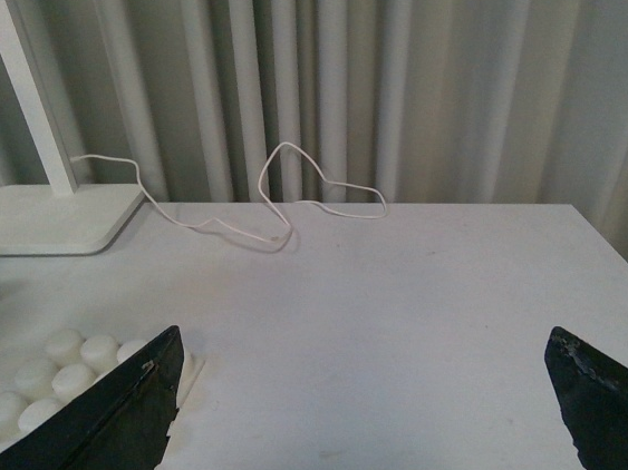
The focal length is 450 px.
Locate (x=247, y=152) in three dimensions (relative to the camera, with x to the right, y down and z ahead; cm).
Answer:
(-8.9, -11.1, 59.4)

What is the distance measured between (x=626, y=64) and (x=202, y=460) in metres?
0.61

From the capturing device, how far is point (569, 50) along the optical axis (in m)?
0.54

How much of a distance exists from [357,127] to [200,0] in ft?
0.80

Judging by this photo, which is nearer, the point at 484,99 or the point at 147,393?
the point at 147,393

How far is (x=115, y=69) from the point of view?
0.56m

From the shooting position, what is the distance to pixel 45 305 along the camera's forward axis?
1.399 ft

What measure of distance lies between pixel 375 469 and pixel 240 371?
0.421ft

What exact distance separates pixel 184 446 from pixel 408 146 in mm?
453

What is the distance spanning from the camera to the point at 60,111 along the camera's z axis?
58.2cm

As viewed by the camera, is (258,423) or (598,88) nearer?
(258,423)

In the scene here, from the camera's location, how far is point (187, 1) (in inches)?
20.27

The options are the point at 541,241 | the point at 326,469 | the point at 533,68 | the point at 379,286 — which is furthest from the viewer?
the point at 533,68

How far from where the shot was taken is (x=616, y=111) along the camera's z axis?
21.40 inches

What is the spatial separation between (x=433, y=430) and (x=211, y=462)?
15.0 centimetres

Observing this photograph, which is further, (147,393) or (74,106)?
(74,106)

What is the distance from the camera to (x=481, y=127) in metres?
0.58

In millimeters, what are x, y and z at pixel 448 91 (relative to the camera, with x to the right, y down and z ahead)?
(174, -185, 571)

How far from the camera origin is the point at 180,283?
0.45 m

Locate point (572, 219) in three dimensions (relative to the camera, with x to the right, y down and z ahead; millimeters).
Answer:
(326, -19, 552)

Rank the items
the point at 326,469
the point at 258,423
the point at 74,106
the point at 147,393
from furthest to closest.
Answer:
the point at 74,106 → the point at 258,423 → the point at 326,469 → the point at 147,393

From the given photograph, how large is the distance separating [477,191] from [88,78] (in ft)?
1.81

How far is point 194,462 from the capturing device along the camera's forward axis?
0.937 ft
